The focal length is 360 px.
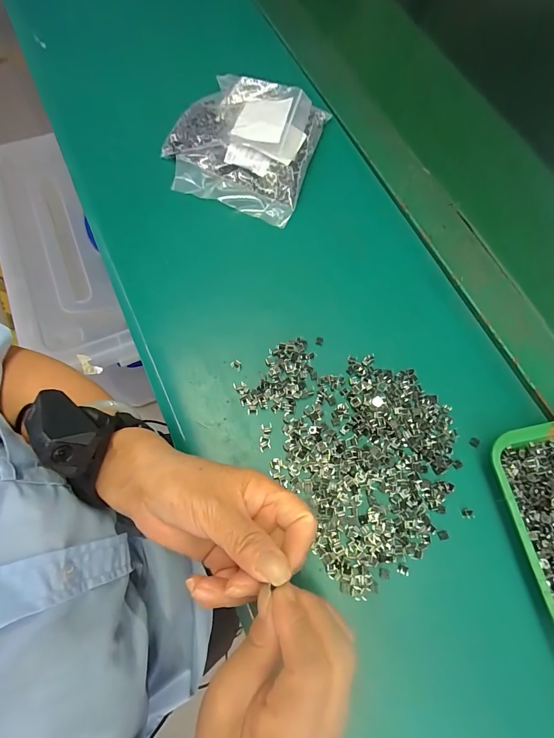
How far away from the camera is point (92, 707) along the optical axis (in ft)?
0.61

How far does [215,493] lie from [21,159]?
100.9 cm

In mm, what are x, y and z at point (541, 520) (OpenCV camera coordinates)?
(199, 117, 254)

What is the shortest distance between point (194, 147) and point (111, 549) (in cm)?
38.4

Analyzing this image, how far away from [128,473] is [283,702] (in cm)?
15.3

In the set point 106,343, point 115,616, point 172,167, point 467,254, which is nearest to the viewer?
point 115,616

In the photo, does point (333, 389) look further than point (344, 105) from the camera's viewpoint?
No

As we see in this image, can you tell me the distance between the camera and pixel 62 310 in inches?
29.28

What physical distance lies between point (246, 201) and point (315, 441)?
0.26 meters

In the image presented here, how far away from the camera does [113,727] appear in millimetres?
190

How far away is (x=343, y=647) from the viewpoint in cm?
16.0

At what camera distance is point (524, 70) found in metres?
0.79

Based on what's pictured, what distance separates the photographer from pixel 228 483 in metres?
0.22

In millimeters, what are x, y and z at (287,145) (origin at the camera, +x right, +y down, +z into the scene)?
(10, -221, 376)

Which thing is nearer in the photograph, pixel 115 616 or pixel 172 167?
pixel 115 616

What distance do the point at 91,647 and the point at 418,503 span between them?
24.1 centimetres

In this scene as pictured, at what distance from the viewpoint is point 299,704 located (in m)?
0.14

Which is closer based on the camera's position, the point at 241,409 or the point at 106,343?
the point at 241,409

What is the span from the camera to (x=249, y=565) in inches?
7.28

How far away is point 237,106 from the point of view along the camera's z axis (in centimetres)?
39.4

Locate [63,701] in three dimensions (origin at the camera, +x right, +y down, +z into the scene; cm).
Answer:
(-11.2, 17.6, 17.5)

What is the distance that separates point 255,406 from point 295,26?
25.10 inches

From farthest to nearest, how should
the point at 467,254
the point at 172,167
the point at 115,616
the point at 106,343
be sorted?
the point at 106,343 → the point at 172,167 → the point at 467,254 → the point at 115,616
